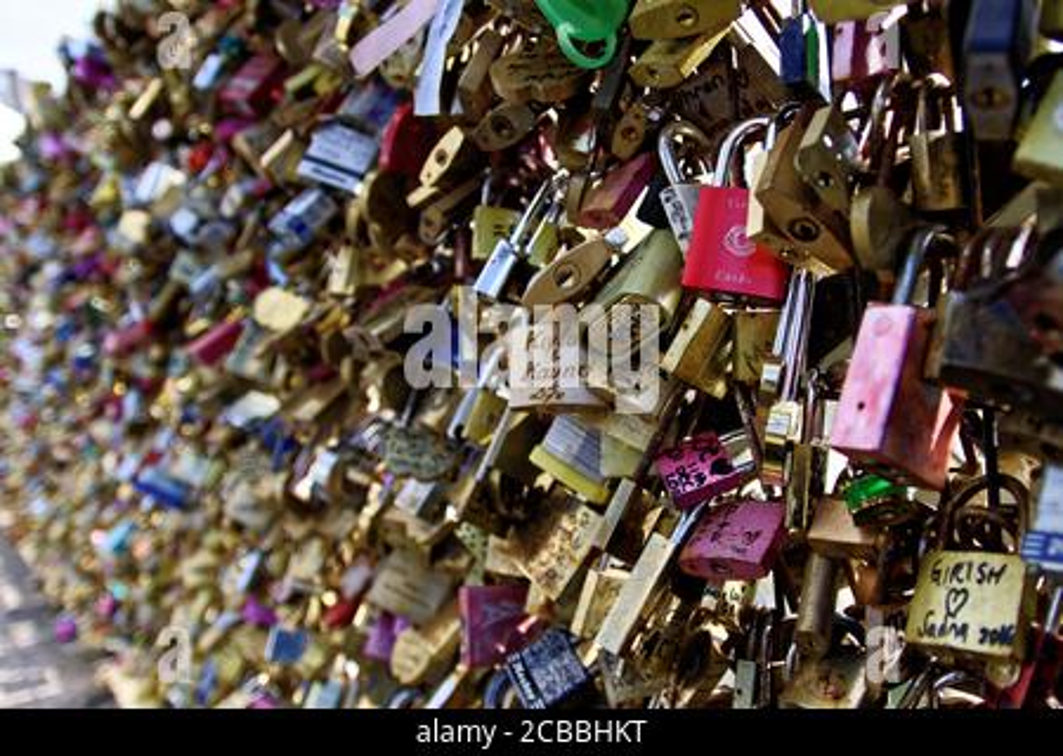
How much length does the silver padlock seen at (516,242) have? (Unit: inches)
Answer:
around 2.4 in
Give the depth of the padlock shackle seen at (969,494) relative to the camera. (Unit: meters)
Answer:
around 0.573 m
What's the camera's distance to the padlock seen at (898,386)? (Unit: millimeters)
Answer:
around 515 mm
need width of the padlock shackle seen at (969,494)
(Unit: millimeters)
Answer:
around 31 mm
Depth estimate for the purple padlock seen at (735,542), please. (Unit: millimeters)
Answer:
around 613 mm
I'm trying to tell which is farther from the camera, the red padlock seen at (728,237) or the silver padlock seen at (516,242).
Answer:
the silver padlock
